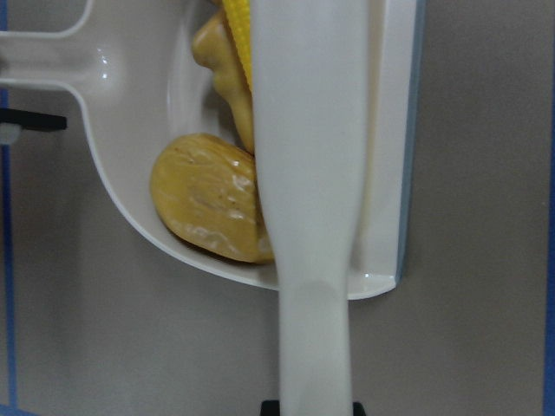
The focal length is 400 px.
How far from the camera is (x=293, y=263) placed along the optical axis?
0.118 meters

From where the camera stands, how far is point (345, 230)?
0.119 meters

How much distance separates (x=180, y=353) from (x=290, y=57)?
232 millimetres

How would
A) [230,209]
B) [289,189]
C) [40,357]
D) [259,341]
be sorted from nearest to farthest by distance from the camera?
[289,189] → [230,209] → [259,341] → [40,357]

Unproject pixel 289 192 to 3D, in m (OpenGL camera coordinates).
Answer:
(0.003, 0.004, -0.117)

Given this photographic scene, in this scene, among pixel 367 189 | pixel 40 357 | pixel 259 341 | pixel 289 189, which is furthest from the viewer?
pixel 40 357

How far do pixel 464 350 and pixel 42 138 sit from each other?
0.335m

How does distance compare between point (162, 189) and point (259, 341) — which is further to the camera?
point (259, 341)

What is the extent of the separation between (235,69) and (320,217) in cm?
12.9

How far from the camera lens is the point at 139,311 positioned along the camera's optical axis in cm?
29.2

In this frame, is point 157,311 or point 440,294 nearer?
point 440,294

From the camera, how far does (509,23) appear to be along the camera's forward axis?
199 mm

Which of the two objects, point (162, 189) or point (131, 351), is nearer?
point (162, 189)

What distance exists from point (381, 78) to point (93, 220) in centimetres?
22.9

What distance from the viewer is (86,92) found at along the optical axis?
218 millimetres

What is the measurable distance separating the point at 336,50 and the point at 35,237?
12.31 inches

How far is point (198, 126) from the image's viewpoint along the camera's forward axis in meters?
0.262

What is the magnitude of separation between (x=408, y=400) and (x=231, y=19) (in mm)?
226

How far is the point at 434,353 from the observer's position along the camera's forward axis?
0.218m

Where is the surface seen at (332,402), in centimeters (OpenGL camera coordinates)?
(1.6, -5.7, -11.7)

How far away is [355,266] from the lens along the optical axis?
0.227 m

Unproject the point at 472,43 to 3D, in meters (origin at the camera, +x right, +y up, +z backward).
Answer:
(0.100, 0.084, -0.206)

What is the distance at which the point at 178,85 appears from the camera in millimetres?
259
